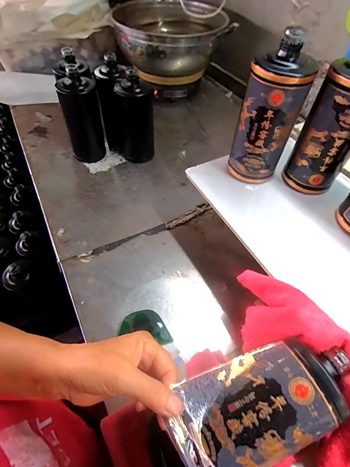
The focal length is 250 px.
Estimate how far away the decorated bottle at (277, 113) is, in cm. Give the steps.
Edge pixels: (302, 27), (236, 178)
True span ≈ 23.7 cm
Span in pixels = sqrt((302 - 236)^2 + (178 - 27)^2) = 165 px
Depth = focal length * true span / span in pixels = 250 * 23.7 / 165 = 35.9 cm
